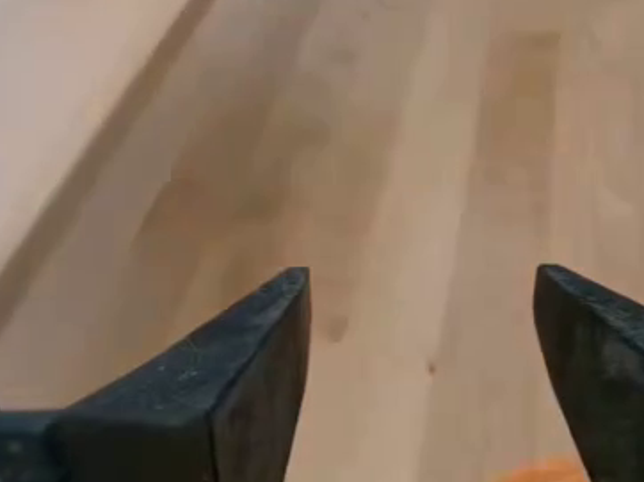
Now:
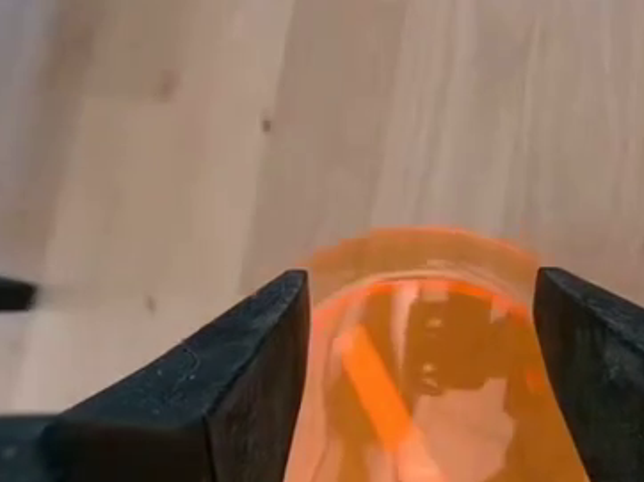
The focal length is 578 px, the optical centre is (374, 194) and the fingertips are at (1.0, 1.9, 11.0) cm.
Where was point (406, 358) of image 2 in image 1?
out of view
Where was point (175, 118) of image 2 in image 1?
[346, 357]
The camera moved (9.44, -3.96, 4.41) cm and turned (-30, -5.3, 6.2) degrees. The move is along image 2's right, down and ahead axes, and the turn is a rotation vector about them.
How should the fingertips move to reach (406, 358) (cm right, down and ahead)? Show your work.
In image 1: out of view, so can't triangulate
Depth ≈ 19.5 cm
Right of the camera = (x - centre x) × depth / focal length = (406 - 374) × 19.5 / 578 = 1.1 cm
Down from the camera = (y - centre y) × depth / focal length = (358 - 194) × 19.5 / 578 = 5.5 cm
From the fingertips = (right, down, depth) - fingertips = (1.1, 5.5, 19.5) - (1.0, 1.9, 11.0) = (0.1, 3.6, 8.5) cm
If I closed now, would that point be between the fingertips? no
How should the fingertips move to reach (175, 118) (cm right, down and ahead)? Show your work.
In image 1: (346, 357)
Lens distortion: small
Without the rotation = (346, 357) rotated by (30, 5.3, -6.2) degrees = (402, 47)
Parallax in x = 402 - 175 = 227 px
Pixels from centre = 402 - 374 = 28 px
Depth = (focal length × move right - pixels from centre × move ahead) / parallax = (578 × 9.44 - 28 × 4.41) / 227 = (5456.32 - 123.48) / 227 = 5332.84 / 227 = 23.5 cm
Right of the camera = (x - centre x) × depth / focal length = (175 - 374) × 23.5 / 578 = -8.1 cm
Down from the camera = (y - centre y) × depth / focal length = (118 - 194) × 23.5 / 578 = -3.1 cm
From the fingertips = (right, down, depth) - fingertips = (-8.1, -3.1, 23.5) - (1.0, 1.9, 11.0) = (-9.1, -5.0, 12.5) cm
If I closed now, would that point be between the fingertips? no
